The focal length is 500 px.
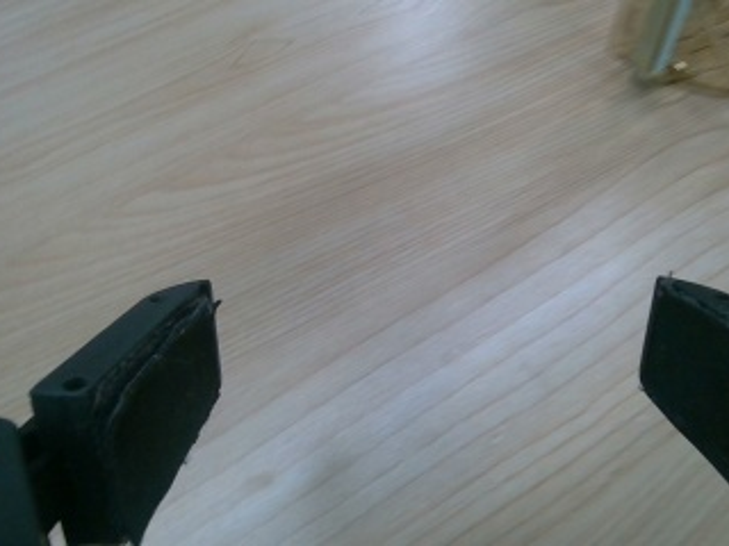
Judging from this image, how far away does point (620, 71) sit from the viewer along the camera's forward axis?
21.4cm

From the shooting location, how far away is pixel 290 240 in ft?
0.613

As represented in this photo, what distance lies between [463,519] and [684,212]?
0.442 feet

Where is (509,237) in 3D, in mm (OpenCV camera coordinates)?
(53, -13, 180)

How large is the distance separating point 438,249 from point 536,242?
1.40 inches

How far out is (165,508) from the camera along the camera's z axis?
0.481 ft

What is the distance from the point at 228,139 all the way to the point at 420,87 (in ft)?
0.285

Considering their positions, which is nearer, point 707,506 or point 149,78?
point 707,506

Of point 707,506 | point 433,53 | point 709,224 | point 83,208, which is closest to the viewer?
point 707,506

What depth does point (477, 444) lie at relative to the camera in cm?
14.8

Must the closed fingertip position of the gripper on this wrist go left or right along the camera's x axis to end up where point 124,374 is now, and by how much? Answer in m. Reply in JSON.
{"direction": "left", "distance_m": 0.045}

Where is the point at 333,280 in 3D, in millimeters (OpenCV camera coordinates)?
(-11, 3, 177)

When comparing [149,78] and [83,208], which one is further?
[149,78]

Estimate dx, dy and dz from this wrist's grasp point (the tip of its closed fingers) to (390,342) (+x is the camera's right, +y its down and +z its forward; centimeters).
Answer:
(-0.4, 1.6, 5.2)

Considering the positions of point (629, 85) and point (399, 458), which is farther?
point (629, 85)

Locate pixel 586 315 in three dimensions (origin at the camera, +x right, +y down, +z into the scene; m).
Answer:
(0.075, 0.014, 0.163)

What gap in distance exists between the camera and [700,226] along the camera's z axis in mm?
175

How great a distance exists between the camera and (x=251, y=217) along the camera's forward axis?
0.193 meters

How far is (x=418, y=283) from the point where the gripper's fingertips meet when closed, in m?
0.062

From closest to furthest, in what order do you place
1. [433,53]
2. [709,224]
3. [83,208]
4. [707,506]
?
[707,506] < [709,224] < [83,208] < [433,53]

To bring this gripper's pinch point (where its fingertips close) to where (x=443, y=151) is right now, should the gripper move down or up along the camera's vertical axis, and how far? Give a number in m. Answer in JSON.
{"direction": "up", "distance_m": 0.057}

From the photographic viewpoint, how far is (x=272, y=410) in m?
0.158

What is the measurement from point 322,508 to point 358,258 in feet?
0.273

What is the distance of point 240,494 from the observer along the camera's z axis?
0.483 feet

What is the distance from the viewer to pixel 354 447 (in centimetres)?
15.1
